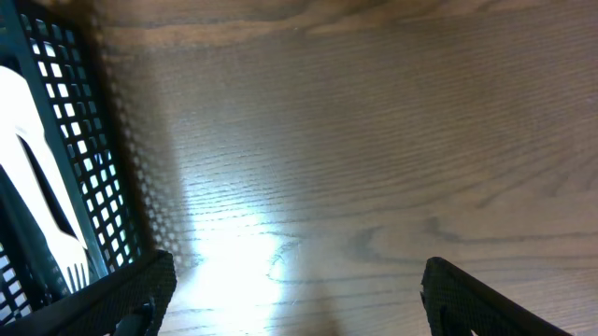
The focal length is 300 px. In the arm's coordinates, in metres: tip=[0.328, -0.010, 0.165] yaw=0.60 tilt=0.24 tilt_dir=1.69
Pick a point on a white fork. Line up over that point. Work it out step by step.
White fork: pixel (65, 246)
Spot straight below the gripper: (274, 163)
Offset right in the image ≈ -0.179 m
Offset up in the image ≈ -0.069 m
Image right, in the arm's axes = (cos(yaw), sin(yaw)) = (cos(0.60), sin(0.60)) = (0.825, 0.565)
Image up, in the arm's axes = (-sin(yaw), cos(yaw)) = (-0.565, 0.825)
Move = offset right × image right + offset up × image up = -0.179 × (0.825, 0.565) + (-0.069) × (-0.565, 0.825) = (-0.109, -0.158) m
New position = tip + move = (0.328, -0.010) + (-0.109, -0.158) = (0.219, -0.168) m
Length of the move = √((-0.109)² + (-0.158)²) = 0.192 m
Lined up to begin with (within 0.02 m)? 0.192 ≥ 0.02, so no
